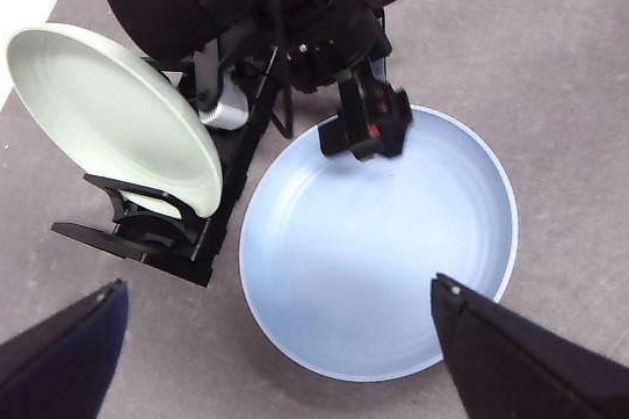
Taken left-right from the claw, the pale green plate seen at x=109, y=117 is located 14.3 cm to the left.
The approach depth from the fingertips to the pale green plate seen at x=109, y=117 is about 31.8 cm.
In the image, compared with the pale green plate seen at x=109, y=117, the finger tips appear lower.
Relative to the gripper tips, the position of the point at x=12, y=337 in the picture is lower.
